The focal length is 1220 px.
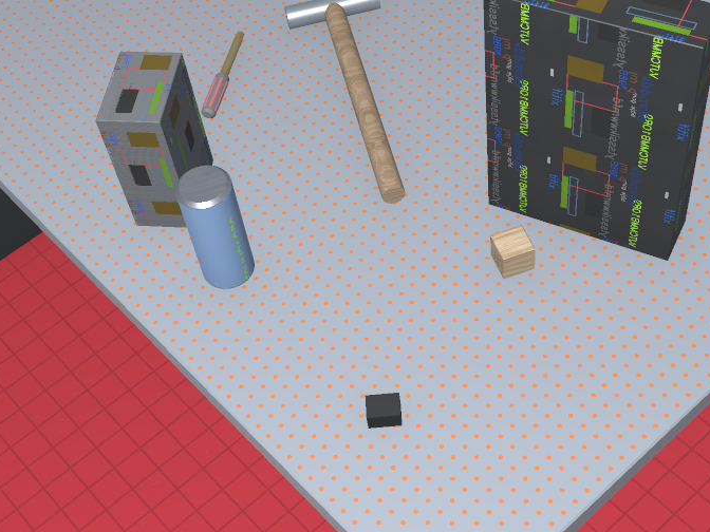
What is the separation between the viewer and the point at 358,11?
143.4 centimetres

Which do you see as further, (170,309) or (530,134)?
(170,309)

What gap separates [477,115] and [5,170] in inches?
20.59

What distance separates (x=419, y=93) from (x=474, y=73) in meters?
0.067

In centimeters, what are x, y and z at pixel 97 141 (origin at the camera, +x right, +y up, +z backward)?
(-28.7, 13.9, -136.4)

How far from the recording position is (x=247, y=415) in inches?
44.53

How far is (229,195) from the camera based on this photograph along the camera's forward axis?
3.699 ft

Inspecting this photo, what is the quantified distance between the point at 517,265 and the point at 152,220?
1.252 ft

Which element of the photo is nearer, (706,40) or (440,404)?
(706,40)

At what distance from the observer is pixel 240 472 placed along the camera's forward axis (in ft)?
6.810

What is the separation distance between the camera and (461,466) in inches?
42.41

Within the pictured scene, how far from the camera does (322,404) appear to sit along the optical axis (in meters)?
1.130

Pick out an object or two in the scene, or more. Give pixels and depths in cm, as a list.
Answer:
- box (152, 133): 116.0 cm
- hammer (355, 82): 134.2 cm

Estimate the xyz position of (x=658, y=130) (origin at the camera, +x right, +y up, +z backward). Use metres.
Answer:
(0.263, 0.118, -1.055)

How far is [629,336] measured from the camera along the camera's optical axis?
113.9cm

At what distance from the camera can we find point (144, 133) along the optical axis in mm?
1162

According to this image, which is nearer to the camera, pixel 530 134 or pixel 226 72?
pixel 530 134

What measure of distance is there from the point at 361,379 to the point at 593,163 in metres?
0.295
